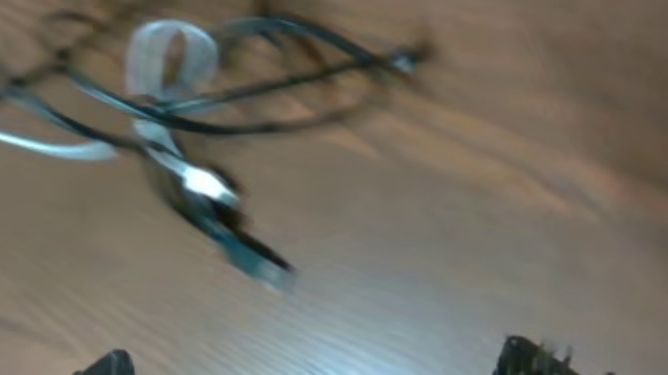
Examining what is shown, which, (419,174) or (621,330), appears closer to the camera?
(621,330)

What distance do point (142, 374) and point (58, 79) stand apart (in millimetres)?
224

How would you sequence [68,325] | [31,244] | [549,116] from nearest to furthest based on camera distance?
[549,116]
[68,325]
[31,244]

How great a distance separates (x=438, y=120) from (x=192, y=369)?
19.3 centimetres

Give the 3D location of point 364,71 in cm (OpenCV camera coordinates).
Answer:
(1.6, -6.3, 29.8)

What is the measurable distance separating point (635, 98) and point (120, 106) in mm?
300

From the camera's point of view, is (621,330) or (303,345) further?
(303,345)

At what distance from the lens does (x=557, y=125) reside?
0.256m

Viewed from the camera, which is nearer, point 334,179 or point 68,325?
point 334,179

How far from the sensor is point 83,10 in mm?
395

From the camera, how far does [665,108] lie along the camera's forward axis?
0.241 meters

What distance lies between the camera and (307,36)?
0.316m

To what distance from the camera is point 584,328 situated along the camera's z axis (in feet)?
0.775

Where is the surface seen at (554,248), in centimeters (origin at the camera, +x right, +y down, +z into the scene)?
(9.7, 2.7, 24.7)

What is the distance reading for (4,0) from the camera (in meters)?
0.436

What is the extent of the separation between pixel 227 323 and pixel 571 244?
0.592 feet

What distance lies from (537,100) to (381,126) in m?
0.076

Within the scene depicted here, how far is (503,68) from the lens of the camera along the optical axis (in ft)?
0.886

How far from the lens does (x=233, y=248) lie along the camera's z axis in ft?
1.014

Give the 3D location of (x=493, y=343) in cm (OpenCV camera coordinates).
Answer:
(7.2, 7.1, 24.8)

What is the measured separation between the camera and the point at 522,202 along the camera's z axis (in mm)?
255

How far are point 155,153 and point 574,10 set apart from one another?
0.814 ft

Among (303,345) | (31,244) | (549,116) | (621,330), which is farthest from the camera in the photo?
(31,244)
